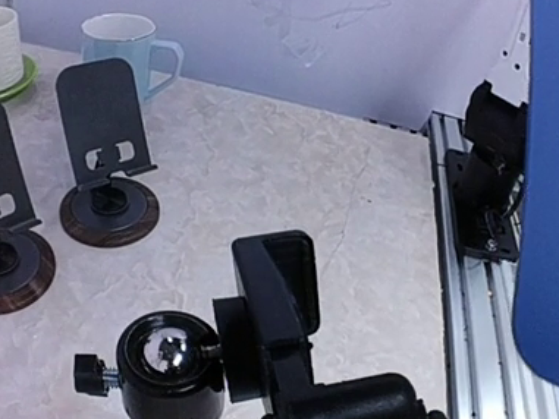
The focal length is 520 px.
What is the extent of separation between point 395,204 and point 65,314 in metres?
0.35

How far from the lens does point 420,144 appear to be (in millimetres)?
662

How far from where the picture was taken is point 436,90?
72.5 cm

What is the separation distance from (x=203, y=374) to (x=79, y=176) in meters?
0.32

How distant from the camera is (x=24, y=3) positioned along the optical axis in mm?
765

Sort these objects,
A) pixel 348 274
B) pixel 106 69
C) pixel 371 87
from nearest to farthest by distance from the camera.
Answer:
1. pixel 106 69
2. pixel 348 274
3. pixel 371 87

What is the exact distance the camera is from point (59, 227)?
43.9cm

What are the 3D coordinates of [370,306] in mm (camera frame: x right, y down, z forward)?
(75, 82, 427)

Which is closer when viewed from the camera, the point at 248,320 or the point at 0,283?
the point at 248,320

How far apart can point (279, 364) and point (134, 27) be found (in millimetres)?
536

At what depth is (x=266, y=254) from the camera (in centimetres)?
12.9

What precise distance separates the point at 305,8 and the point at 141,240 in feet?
1.39

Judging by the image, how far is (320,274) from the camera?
0.45m

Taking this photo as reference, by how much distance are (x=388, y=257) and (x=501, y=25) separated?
1.308 feet

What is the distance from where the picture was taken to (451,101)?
2.397ft

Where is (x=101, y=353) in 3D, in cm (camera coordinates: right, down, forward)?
(-12.9, 10.4, 35.0)

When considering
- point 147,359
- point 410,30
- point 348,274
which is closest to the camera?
point 147,359

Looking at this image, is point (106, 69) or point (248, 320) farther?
point (106, 69)

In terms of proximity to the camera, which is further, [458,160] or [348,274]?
[458,160]

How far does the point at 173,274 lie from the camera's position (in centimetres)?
42.2

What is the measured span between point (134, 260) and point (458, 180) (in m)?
0.36

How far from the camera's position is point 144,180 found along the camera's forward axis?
0.51m

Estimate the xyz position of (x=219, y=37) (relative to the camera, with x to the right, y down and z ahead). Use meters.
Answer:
(-0.093, -0.254, 0.741)
